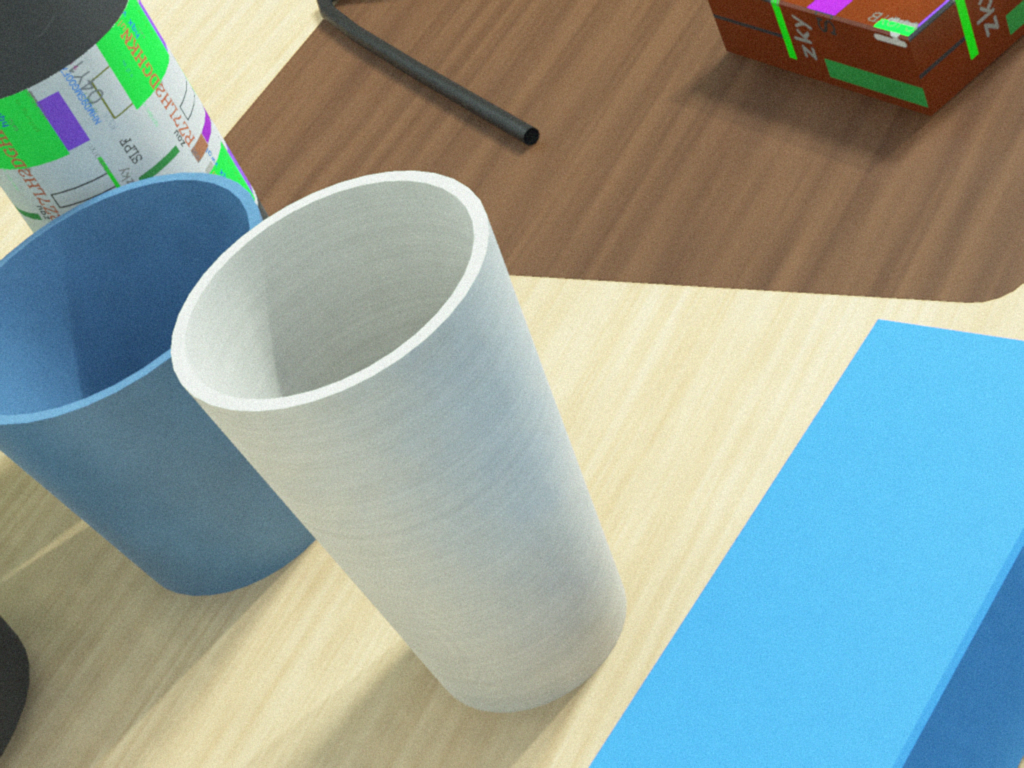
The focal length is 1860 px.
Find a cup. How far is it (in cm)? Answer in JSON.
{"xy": [145, 426], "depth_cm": 43.5}
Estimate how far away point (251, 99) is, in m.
0.68
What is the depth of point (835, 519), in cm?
36.6
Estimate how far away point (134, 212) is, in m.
0.50
